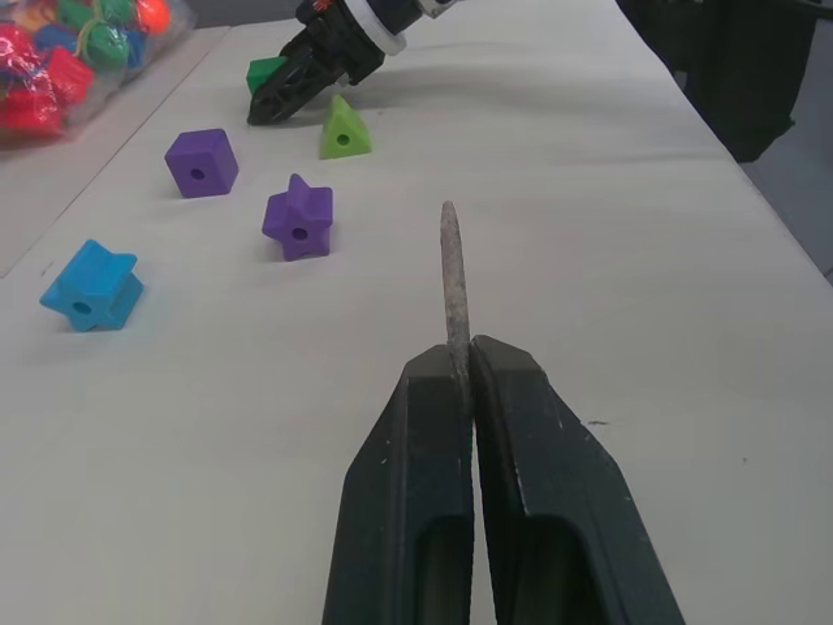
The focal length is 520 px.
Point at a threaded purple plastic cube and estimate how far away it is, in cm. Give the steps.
Location: (300, 214)
Edge pixels: (293, 259), (302, 180)
Size in the image = √((302 − 293)² + (259 − 180)²) = 80 px
Real size ≈ 3.9 cm
Depth = focal length × real size ÷ size in the image = 520 × 3.9 ÷ 80 = 25.4 cm
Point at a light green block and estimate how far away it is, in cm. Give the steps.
Location: (345, 137)
Edge pixels: (346, 103), (346, 155)
Size in the image = 155 − 103 = 52 px
Real size ≈ 3.3 cm
Depth = focal length × real size ÷ size in the image = 520 × 3.3 ÷ 52 = 33.0 cm
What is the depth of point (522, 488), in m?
0.060
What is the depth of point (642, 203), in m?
0.256
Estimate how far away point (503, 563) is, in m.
0.066
